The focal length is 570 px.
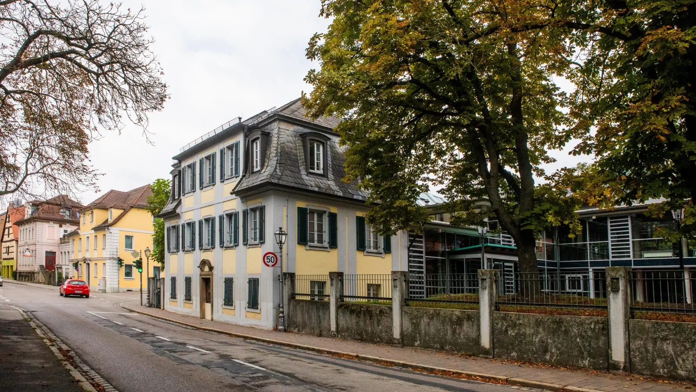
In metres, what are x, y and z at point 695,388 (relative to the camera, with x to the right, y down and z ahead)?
(6.20, 3.43, 10.21)

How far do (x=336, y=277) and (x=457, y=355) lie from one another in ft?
19.8

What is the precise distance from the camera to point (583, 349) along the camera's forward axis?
40.5ft

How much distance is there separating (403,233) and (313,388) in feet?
64.7

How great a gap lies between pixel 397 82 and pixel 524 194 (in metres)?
5.38

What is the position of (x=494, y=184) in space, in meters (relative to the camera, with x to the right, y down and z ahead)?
(4.64, -0.37, 18.16)

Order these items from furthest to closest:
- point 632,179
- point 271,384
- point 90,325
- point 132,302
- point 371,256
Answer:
point 132,302 → point 371,256 → point 90,325 → point 632,179 → point 271,384

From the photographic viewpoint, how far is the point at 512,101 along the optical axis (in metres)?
18.3

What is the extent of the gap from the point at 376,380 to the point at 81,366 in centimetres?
634

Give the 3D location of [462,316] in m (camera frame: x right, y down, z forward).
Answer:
(3.00, 3.15, 14.96)

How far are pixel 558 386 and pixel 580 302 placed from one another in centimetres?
299

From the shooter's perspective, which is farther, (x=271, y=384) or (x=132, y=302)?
(x=132, y=302)

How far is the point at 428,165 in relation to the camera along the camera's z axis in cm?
2070

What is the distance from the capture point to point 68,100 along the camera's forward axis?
542 inches

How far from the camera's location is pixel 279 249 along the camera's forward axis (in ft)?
75.2

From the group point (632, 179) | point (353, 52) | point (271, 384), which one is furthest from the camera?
point (353, 52)

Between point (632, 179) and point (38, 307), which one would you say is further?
point (38, 307)

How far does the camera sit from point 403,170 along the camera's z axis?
19688 millimetres

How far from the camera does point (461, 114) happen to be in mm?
16859

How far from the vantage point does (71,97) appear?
13.8 meters

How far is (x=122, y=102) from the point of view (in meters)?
13.6

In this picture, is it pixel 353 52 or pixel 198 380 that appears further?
pixel 353 52

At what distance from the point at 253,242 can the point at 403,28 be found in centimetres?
1278
